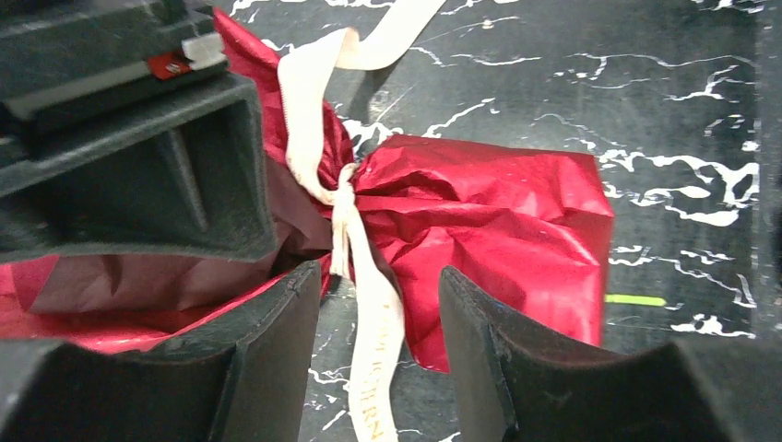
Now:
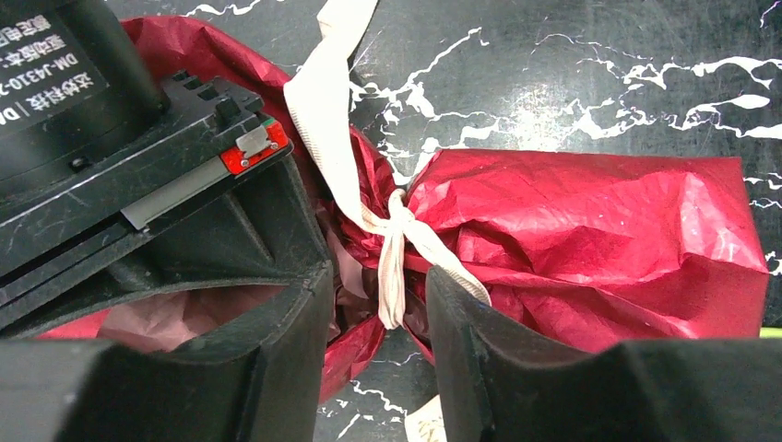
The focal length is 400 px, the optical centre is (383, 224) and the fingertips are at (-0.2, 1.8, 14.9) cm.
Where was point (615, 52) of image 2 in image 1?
[596, 137]
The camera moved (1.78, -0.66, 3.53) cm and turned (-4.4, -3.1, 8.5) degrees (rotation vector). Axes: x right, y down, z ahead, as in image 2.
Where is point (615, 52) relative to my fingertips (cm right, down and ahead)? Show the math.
Match in image 1: (596, 137)
Lens distortion: small, but there's too little parallax to triangulate reliably
Depth by eye: about 19.3 cm
Right of the camera = (x - centre x) * depth / focal length = (615 - 383) * 19.3 / 400 = 11.2 cm
Down from the camera = (y - centre y) * depth / focal length = (52 - 224) * 19.3 / 400 = -8.3 cm
From the fingertips = (right, down, depth) - fingertips = (11.2, -8.3, 19.3) - (-0.2, 1.8, 14.9) = (11.4, -10.1, 4.4) cm
Would closing now pinch that exact spot? no
